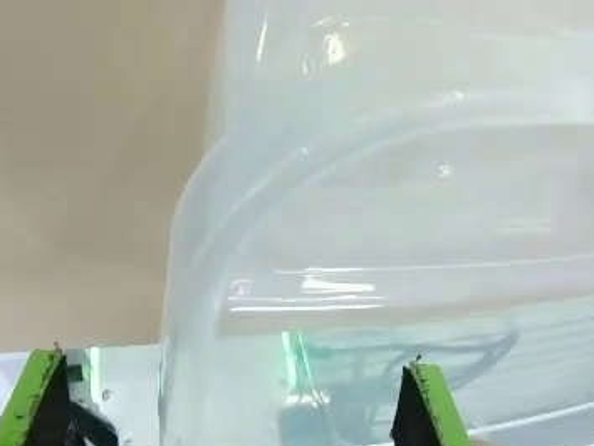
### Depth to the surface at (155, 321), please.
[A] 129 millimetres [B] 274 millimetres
[B] 274 millimetres

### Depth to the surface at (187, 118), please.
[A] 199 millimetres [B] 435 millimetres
[A] 199 millimetres

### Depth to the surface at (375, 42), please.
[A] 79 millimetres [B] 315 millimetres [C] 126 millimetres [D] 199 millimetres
[D] 199 millimetres

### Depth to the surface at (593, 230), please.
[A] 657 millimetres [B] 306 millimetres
[B] 306 millimetres

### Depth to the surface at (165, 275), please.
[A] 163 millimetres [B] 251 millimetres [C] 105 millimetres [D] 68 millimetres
[B] 251 millimetres

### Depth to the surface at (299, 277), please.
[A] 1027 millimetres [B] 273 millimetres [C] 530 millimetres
[B] 273 millimetres

